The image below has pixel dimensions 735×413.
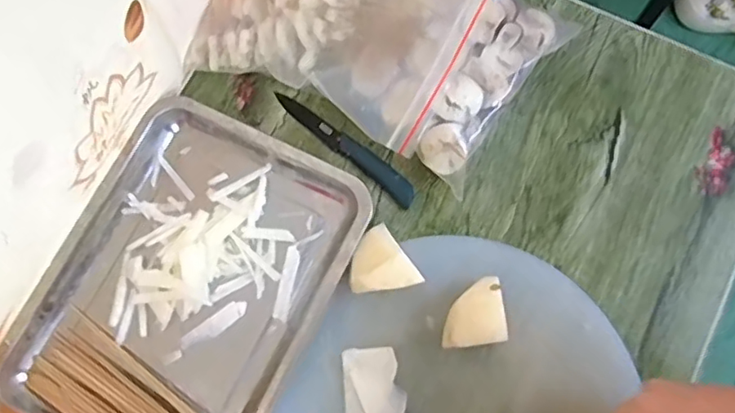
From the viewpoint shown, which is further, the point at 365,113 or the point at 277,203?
the point at 277,203

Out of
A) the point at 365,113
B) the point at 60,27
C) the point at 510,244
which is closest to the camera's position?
the point at 60,27

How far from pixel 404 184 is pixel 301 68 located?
0.518ft

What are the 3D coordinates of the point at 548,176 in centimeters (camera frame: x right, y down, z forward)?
(18.9, -3.1, 62.9)

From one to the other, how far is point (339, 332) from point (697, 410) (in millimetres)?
306

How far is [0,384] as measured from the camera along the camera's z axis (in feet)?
1.899

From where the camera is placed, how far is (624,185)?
62.4 cm

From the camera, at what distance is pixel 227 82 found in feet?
2.189

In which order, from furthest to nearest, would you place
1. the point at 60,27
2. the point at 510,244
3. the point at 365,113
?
the point at 510,244 > the point at 365,113 > the point at 60,27

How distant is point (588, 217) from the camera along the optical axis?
620 millimetres

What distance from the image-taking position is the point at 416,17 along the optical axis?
23.31 inches

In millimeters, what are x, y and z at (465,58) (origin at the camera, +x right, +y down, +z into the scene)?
(95, -145, 589)

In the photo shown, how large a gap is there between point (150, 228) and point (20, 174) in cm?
20.5

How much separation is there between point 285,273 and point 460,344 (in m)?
0.185

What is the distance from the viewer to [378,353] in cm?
57.9

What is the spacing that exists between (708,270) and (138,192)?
588 mm

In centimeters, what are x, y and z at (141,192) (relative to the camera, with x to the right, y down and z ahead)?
(-23.9, -1.5, 63.8)

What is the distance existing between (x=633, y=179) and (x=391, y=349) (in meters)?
0.306

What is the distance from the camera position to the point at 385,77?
0.602m

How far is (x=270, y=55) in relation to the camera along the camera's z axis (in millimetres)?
623

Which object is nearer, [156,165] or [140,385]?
[140,385]

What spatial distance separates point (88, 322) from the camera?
60.3cm

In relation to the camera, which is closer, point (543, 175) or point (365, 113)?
point (365, 113)
